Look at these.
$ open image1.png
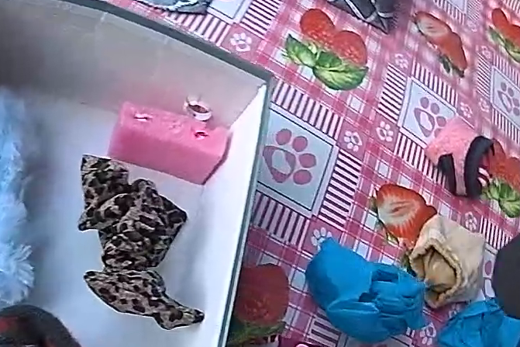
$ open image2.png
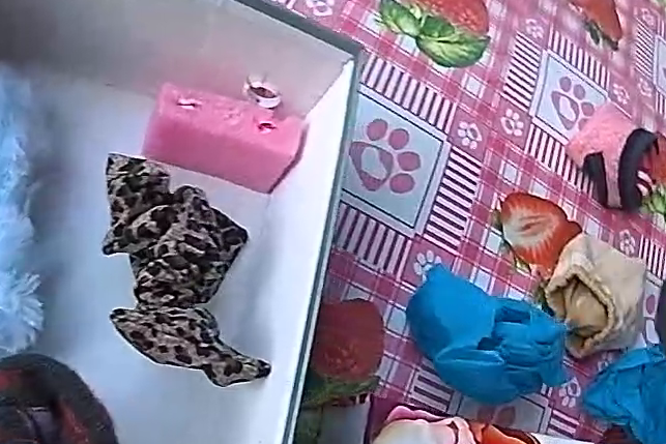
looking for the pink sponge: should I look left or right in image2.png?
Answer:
left
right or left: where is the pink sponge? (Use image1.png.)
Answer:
left
